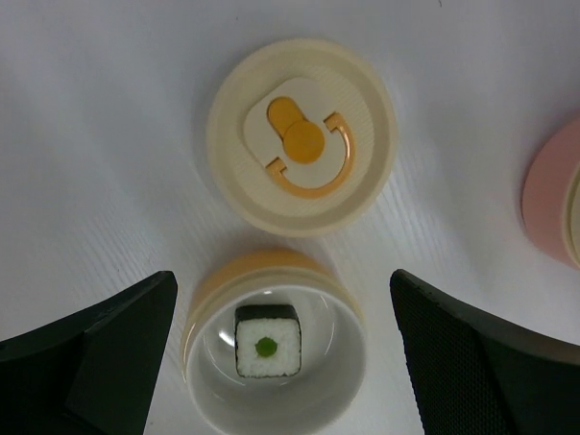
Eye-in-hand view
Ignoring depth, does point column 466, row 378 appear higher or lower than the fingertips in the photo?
Lower.
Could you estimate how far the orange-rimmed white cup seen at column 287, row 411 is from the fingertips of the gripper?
14 centimeters.
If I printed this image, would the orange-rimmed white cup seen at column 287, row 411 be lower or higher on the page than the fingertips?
Lower.
